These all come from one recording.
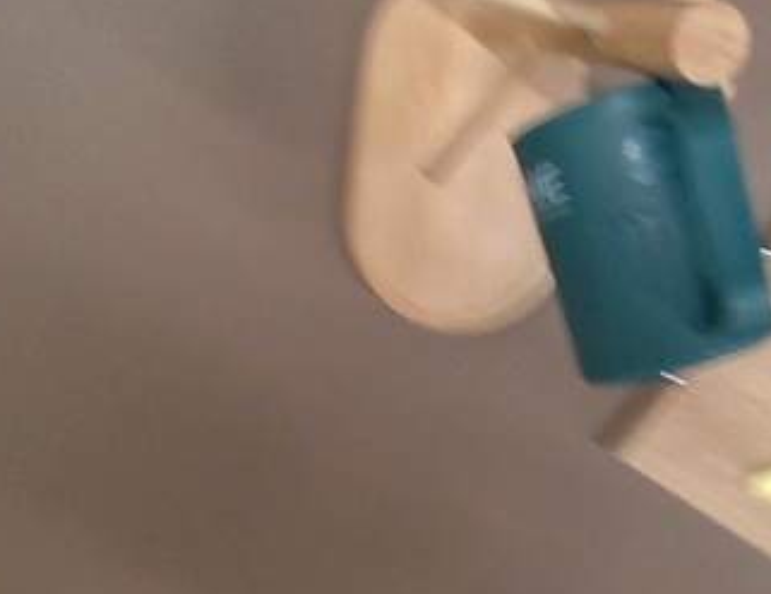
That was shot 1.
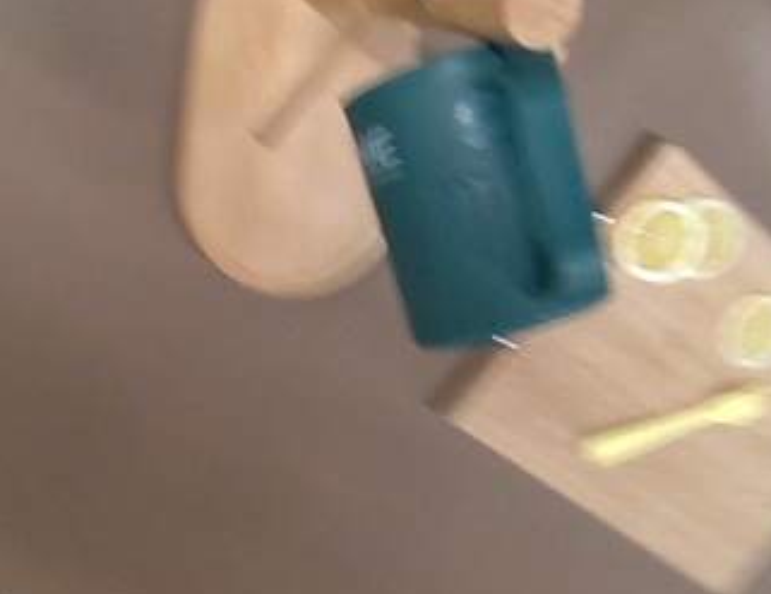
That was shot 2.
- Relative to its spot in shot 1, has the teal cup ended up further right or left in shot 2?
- Left.
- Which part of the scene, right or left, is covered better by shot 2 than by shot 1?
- Right.
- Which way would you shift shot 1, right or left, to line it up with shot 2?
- Left.
